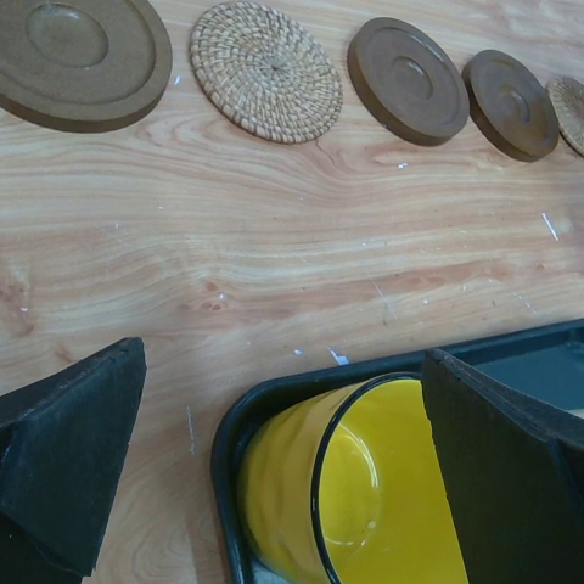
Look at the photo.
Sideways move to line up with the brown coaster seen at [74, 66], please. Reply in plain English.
For the fingers to line up with the brown coaster seen at [74, 66], the hand should shift 0.112 m to the left.

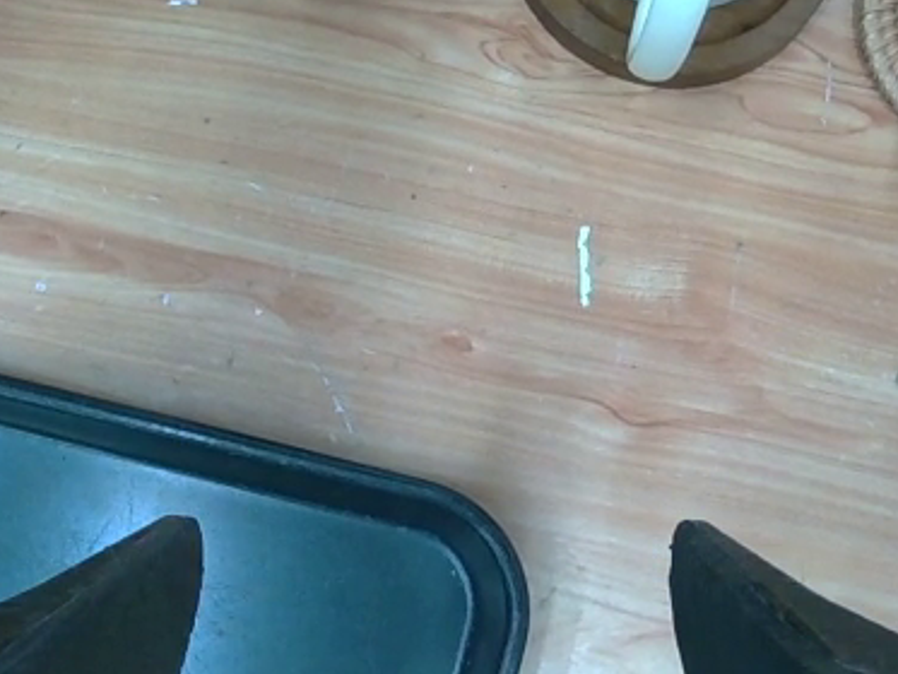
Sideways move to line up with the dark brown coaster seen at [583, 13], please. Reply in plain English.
For the fingers to line up with the dark brown coaster seen at [583, 13], the hand should shift 0.042 m to the right.

